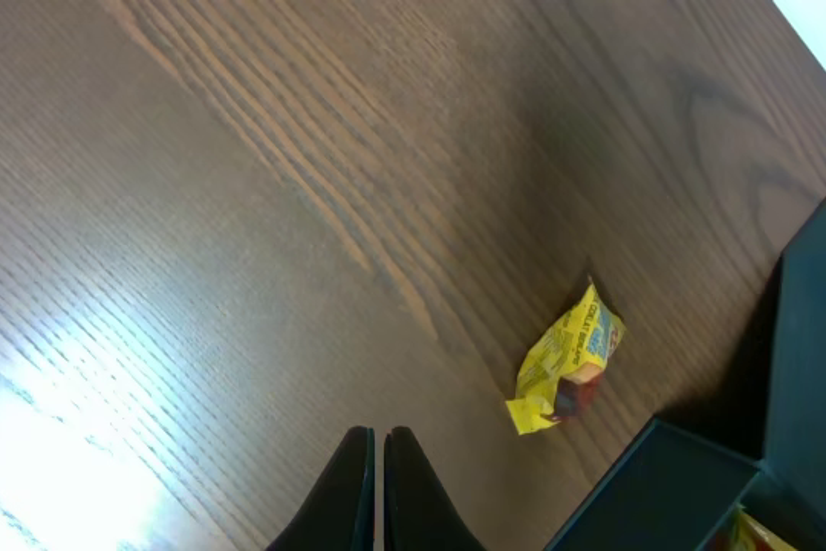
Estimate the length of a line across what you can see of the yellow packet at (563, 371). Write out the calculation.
Real span ≈ 9.5 cm
Endpoints: (517, 428), (611, 313)
Span in pixels = √((611 - 517)² + (428 - 313)²) = 149 px
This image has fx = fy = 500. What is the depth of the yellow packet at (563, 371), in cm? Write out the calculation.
Depth = focal length · real span / span in pixels = 500 · 9.5 / 149 = 31.9 cm
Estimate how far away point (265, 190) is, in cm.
30.1
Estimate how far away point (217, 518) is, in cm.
30.0
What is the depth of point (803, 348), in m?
0.330
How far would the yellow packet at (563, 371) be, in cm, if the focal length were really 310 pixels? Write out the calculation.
Depth = focal length · real span / span in pixels = 310 · 9.5 / 149 = 19.8 cm
